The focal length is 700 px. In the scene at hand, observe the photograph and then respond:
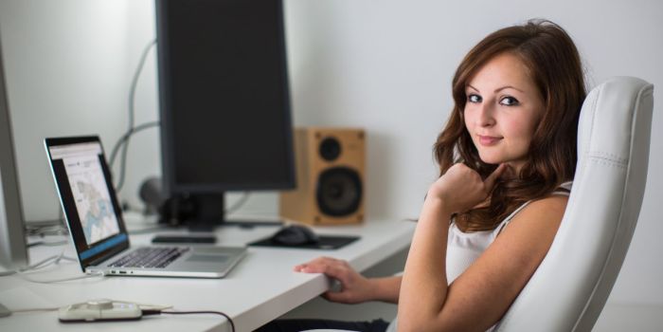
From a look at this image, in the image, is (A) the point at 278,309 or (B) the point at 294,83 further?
(B) the point at 294,83

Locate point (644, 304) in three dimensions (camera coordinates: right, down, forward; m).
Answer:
(0.87, 0.38, 1.94)

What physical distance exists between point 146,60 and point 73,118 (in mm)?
432

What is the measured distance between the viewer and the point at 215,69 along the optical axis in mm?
2082

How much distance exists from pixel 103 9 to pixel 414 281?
1.77 m

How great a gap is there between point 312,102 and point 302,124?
85 millimetres

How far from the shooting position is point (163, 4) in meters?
2.03

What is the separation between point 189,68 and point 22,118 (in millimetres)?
500

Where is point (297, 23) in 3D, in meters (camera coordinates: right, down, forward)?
(-0.12, -0.49, 2.41)

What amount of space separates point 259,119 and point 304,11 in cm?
49

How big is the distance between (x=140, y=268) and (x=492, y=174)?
686 millimetres

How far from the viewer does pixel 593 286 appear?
959 millimetres

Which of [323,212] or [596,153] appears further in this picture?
[323,212]

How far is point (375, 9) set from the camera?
2.29 m

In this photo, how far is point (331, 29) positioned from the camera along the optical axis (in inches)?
93.0

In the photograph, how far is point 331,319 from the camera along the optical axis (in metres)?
1.74

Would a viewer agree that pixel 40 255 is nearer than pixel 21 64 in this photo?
Yes

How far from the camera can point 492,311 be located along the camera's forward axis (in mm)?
1051

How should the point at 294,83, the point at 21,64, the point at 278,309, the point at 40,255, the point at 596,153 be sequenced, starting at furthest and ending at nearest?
1. the point at 294,83
2. the point at 21,64
3. the point at 40,255
4. the point at 278,309
5. the point at 596,153

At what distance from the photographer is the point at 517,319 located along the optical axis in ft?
3.25

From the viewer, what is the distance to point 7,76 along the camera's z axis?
1993 millimetres

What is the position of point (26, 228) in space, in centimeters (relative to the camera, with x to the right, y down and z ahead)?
(-84, 17, 193)

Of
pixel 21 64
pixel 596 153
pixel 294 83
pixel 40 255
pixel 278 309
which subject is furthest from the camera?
pixel 294 83
